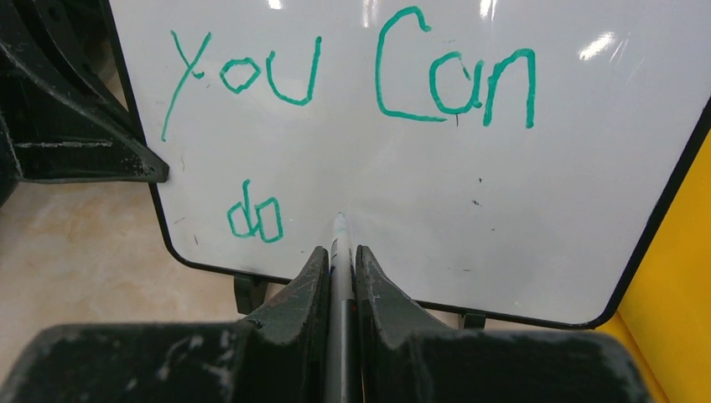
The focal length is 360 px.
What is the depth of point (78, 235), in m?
0.307
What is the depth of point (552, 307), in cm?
22.8
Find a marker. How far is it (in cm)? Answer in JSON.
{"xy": [346, 374], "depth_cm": 8.2}
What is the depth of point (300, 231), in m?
0.243
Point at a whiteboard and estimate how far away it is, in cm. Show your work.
Pixel: (480, 123)
Edge pixels: (167, 162), (677, 162)
Size in the image = 677 - 167 = 510 px
Actual size: about 28.9 cm
Depth = focal length * actual size / size in the image = 360 * 28.9 / 510 = 20.4 cm
